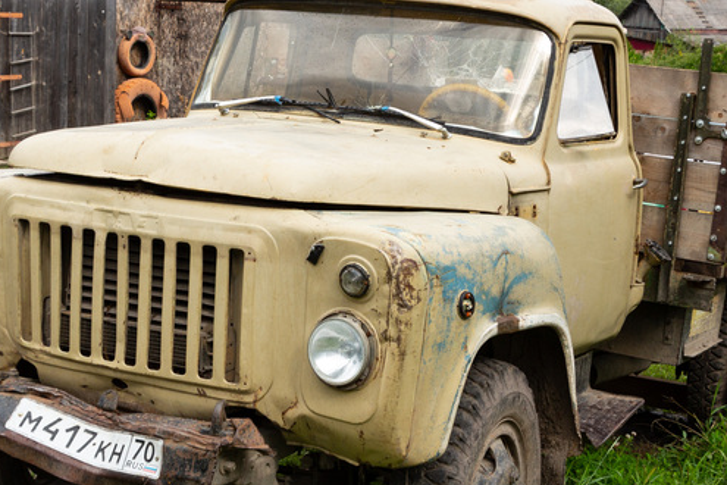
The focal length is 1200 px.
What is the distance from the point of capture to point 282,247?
3.41 metres

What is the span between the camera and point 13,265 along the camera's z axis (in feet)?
12.4

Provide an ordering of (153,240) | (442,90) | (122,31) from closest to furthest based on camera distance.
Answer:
1. (153,240)
2. (442,90)
3. (122,31)

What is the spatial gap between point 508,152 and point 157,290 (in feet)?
4.68

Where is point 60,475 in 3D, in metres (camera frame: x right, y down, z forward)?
(-0.87, 0.66, 3.43)

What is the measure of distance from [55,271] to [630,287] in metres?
2.55

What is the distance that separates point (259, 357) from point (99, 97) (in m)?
12.6

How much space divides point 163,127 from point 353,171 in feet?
2.53

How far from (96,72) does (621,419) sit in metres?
11.7

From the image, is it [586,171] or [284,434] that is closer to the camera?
[284,434]

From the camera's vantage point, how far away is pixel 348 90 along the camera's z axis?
458cm

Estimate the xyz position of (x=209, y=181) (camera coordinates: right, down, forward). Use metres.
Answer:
(-0.46, -0.18, 3.58)

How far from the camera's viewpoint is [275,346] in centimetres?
344

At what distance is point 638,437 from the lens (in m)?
6.34

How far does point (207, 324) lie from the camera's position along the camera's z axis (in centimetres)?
352

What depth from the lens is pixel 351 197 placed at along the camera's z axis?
3670 mm

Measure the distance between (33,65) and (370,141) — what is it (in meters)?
11.4

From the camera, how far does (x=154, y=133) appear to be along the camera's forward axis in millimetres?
3873

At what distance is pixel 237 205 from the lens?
141 inches

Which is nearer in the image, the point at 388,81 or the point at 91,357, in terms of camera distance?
the point at 91,357

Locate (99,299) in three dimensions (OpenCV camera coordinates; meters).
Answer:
(-0.80, 0.17, 3.62)

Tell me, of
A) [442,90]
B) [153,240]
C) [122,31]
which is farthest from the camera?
[122,31]
